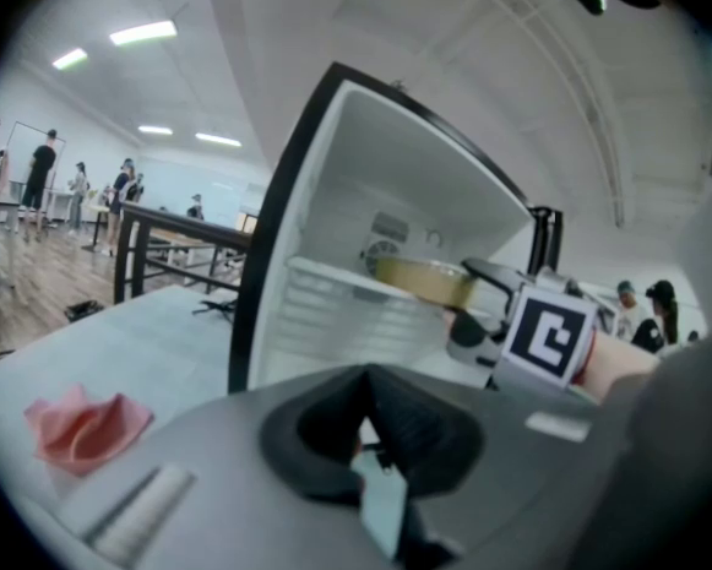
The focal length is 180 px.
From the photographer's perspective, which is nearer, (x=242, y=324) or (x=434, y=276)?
(x=242, y=324)

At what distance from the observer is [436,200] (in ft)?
0.97

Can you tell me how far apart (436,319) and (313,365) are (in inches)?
11.59

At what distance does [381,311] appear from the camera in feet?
1.34

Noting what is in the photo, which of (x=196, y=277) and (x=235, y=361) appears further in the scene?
(x=196, y=277)

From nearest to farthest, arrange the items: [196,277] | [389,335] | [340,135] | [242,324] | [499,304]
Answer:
1. [242,324]
2. [340,135]
3. [499,304]
4. [389,335]
5. [196,277]

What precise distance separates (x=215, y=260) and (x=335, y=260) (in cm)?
199.2

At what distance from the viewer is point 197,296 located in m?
0.54

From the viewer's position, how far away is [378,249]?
1.216 feet

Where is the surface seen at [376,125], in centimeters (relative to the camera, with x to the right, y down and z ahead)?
(2.2, -17.9, 16.5)

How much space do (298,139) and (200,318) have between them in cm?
54.5

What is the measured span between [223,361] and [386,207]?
47.0cm

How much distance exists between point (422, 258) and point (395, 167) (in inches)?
8.93

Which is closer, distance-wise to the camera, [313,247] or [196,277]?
[313,247]

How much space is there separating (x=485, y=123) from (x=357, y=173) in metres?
2.95

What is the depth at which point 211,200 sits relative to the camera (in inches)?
128.96

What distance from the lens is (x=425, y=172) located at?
0.749 feet

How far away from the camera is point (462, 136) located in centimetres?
16.5

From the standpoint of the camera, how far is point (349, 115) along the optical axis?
0.15 metres

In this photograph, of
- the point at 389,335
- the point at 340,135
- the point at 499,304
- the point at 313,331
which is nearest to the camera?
the point at 340,135

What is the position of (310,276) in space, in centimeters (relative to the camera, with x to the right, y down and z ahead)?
(-8.6, -1.6, 34.4)

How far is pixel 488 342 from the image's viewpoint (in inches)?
4.88

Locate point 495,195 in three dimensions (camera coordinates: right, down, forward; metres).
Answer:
(0.209, -0.132, 0.217)
